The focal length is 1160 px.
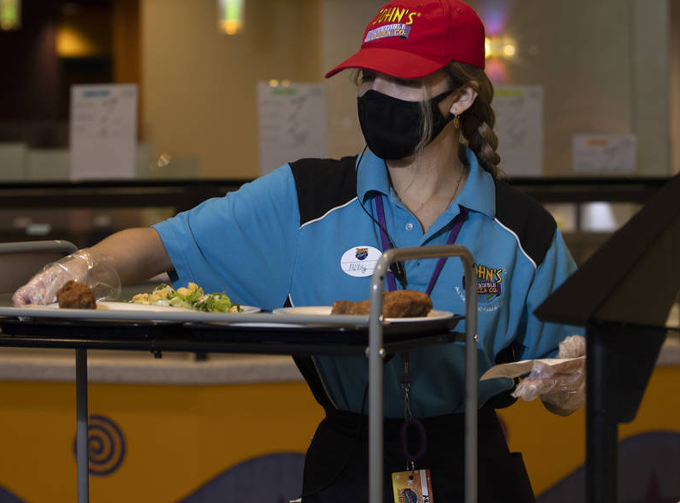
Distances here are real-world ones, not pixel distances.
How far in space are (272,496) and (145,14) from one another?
411 centimetres

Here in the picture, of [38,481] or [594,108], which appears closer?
[38,481]

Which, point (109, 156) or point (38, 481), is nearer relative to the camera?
point (38, 481)

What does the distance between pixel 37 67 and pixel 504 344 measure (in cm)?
736

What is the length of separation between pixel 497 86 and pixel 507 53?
1105 mm

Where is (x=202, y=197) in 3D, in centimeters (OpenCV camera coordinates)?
(-43, -17, 367)

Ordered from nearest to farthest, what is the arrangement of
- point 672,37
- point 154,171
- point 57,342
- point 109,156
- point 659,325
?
1. point 659,325
2. point 57,342
3. point 109,156
4. point 154,171
5. point 672,37

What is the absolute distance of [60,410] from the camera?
352 cm

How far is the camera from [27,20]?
27.6 feet

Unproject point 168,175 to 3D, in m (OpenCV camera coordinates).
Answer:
(-0.92, -0.41, 6.19)

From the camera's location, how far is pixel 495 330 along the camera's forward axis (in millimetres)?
1752

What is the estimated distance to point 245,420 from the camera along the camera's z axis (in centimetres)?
351

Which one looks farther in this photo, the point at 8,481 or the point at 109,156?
the point at 109,156

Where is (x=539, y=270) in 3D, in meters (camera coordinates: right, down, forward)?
(0.31, 0.03, 1.79)

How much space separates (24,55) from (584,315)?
26.0 feet

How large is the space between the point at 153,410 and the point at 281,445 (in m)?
0.40

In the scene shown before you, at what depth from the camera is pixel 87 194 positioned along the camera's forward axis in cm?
389

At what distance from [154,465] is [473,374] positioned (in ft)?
7.52

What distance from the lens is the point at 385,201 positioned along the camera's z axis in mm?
1794

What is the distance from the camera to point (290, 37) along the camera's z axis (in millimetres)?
6776

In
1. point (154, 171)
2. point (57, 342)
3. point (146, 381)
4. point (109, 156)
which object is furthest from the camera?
point (154, 171)

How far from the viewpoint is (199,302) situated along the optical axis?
1405 millimetres

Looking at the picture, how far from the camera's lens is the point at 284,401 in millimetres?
3537
